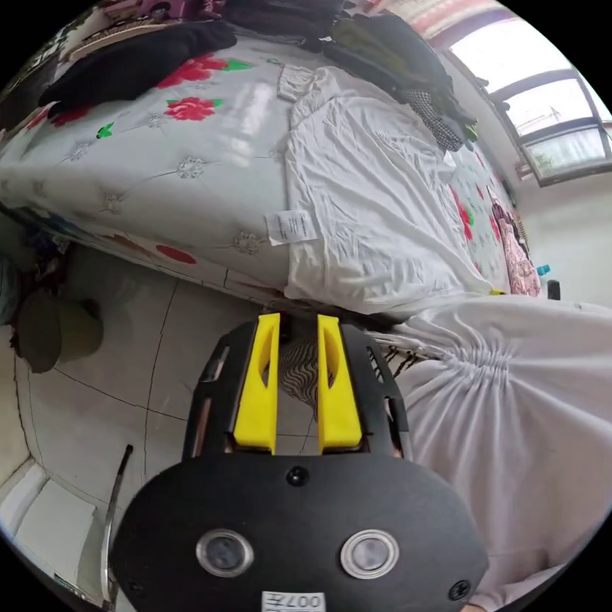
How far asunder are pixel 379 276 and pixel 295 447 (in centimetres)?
108.7

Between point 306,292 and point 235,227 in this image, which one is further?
point 306,292

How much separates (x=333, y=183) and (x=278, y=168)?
0.268 ft

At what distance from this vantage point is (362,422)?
0.209 ft

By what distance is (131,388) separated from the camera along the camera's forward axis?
2.239ft

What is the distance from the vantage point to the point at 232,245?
23.0 centimetres

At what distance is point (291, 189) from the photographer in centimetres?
23.5

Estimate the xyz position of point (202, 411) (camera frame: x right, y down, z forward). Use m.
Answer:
(-0.038, 0.038, 0.064)

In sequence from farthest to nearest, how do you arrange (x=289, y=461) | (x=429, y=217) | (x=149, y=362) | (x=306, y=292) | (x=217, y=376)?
1. (x=149, y=362)
2. (x=429, y=217)
3. (x=306, y=292)
4. (x=217, y=376)
5. (x=289, y=461)

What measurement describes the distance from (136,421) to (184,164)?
1.073 meters

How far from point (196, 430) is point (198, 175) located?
9.71 inches

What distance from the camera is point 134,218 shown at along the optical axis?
0.195 m

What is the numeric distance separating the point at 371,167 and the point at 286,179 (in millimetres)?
188

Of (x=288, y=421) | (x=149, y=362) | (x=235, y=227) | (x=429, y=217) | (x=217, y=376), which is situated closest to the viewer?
(x=217, y=376)

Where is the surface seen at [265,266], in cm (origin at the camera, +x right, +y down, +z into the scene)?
(-5.2, -5.2, 26.2)

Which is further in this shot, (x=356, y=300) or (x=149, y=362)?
(x=149, y=362)

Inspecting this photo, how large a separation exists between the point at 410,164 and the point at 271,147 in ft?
1.125

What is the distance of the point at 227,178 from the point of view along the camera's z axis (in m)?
0.202

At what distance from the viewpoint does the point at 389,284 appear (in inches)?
11.42

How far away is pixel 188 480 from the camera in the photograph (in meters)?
0.038

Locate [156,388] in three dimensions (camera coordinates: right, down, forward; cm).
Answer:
(-67.9, 36.6, 73.8)

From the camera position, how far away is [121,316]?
0.703 metres

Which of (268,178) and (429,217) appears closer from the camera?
(268,178)
